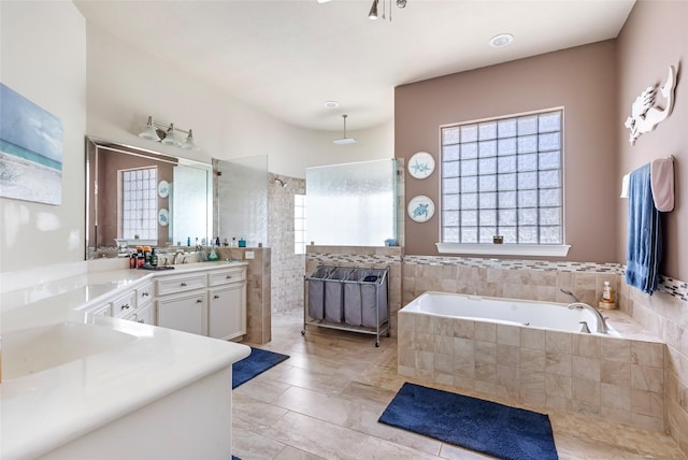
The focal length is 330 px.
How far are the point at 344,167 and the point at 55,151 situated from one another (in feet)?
9.56

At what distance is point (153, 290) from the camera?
2.80 meters

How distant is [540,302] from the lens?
322 cm

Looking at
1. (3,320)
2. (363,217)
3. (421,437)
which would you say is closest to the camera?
(3,320)

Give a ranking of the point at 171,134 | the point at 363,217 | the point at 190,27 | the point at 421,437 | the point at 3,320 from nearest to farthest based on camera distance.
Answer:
1. the point at 3,320
2. the point at 421,437
3. the point at 190,27
4. the point at 171,134
5. the point at 363,217

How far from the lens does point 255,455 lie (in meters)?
1.87

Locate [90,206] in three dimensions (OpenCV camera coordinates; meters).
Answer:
(-2.12, -0.19, 2.78)

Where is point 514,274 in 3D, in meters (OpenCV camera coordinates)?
(1.75, 0.46, 3.40)

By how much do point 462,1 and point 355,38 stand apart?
0.94 m

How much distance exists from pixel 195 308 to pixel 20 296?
4.90 ft

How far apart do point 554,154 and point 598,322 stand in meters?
1.71

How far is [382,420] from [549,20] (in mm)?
3425

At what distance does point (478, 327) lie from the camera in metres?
2.65

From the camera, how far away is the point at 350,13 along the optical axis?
2.70 metres

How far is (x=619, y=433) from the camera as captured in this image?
2.09 meters

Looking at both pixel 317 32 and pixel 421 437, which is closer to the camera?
pixel 421 437

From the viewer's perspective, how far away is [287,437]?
2014 mm

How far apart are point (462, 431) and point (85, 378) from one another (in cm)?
209

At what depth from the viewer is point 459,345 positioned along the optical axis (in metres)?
2.71

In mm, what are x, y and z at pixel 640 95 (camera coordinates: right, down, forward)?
(2289, -1043, 2561)

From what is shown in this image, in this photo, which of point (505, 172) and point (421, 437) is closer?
point (421, 437)

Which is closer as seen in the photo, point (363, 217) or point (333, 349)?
point (333, 349)

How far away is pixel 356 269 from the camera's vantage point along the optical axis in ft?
13.4
